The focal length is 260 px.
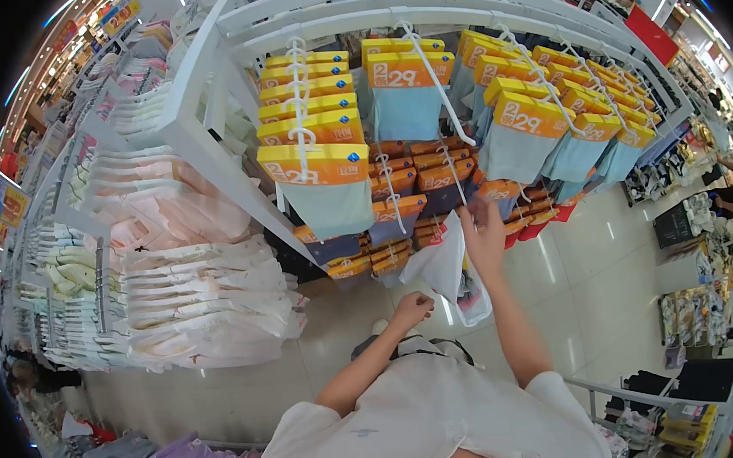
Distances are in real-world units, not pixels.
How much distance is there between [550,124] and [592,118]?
0.107m

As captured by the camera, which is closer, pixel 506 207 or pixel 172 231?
pixel 172 231

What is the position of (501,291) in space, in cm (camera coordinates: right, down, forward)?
(22.1, 10.0, 38.3)

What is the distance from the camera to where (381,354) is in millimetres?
461

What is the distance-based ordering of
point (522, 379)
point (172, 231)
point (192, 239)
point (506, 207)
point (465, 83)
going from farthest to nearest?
point (506, 207) > point (192, 239) > point (172, 231) > point (465, 83) > point (522, 379)

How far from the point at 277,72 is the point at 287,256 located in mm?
1073

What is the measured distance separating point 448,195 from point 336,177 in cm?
43.1

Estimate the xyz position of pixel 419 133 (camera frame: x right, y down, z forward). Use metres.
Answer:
(0.099, -0.186, 0.480)

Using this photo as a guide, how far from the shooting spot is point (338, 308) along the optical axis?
4.815 ft

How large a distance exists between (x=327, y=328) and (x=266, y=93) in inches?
57.23

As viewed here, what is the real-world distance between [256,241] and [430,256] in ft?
1.590

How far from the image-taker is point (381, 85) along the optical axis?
0.390m

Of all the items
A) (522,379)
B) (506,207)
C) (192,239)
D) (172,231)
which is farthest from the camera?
(506,207)

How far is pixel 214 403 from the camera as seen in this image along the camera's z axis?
53.94 inches

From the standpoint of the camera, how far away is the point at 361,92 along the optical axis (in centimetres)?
44.9

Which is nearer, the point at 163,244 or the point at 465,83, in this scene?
the point at 465,83

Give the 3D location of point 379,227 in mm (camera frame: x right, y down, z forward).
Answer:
(33, -2, 642)

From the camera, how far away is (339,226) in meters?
0.439

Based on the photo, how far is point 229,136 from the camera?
25.50 inches

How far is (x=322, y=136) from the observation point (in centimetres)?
32.5

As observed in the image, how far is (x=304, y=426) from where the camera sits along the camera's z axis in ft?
0.956

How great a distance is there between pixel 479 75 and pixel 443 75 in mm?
71
